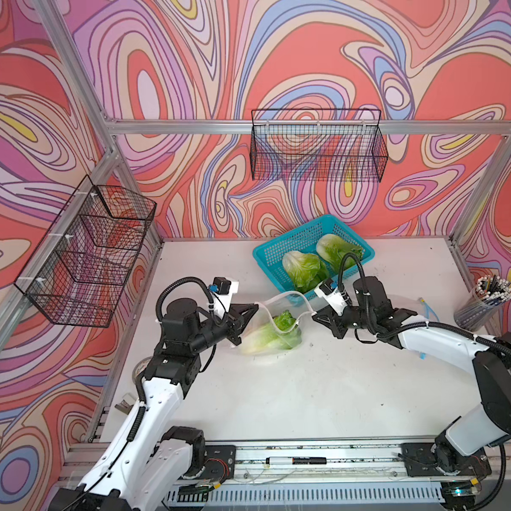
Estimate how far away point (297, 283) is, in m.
1.002
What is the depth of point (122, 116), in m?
0.895
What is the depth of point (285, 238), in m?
1.105
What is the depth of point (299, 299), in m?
0.868
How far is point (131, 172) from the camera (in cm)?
101.7
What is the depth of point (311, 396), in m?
0.846
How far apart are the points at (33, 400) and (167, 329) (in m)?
0.380
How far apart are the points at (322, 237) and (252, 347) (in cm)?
50.2
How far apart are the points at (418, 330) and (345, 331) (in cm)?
22.5
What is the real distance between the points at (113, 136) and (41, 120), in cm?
22.4
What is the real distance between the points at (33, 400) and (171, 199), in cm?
70.7
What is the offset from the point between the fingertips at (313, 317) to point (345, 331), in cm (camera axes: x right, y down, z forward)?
7.6, 2.4, -6.6
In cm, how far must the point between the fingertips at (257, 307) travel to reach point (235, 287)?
10.8
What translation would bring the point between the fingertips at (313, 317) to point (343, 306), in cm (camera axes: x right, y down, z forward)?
7.1, -4.0, -7.8
